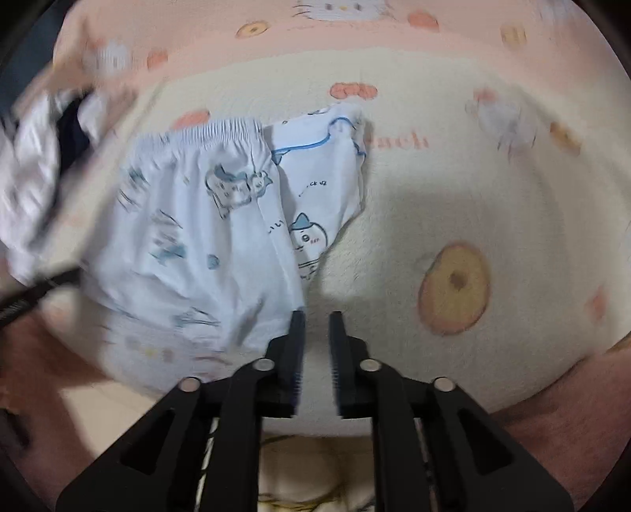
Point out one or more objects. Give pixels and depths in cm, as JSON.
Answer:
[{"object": "blanket", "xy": [434, 205], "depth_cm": 16.3}]

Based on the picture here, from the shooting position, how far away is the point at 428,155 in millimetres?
173

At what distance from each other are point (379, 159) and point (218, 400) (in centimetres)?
18.9

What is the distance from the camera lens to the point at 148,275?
0.15 m

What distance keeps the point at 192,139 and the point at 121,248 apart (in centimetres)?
10.7

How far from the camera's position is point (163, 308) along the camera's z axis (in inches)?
5.66

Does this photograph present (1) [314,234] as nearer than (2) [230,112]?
Yes

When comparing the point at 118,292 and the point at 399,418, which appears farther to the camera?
the point at 118,292

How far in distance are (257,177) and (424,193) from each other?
12.3 centimetres

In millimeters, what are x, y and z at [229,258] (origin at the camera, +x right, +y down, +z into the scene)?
(-54, -3, 145)

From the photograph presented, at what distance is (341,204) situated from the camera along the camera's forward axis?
15.1 centimetres

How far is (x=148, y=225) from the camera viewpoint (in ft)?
0.49

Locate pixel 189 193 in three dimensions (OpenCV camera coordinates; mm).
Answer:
(-87, -49, 148)

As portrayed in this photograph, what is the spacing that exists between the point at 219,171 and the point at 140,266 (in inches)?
3.67

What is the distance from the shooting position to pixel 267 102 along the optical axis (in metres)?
0.21

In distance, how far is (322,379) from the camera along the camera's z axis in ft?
0.48

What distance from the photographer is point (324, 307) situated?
148 mm

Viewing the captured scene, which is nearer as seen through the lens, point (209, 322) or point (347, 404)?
point (347, 404)
